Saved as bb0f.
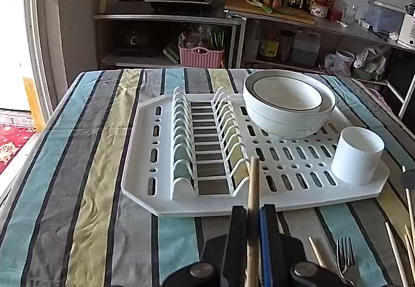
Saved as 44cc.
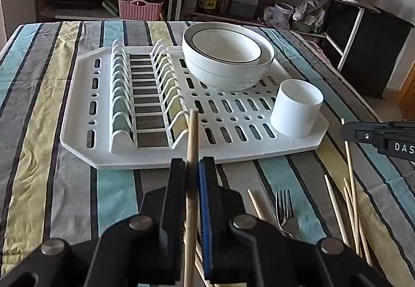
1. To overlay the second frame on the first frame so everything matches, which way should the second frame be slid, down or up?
Down
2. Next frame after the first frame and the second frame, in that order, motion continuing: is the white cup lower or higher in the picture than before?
Higher
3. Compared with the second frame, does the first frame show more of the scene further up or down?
Up
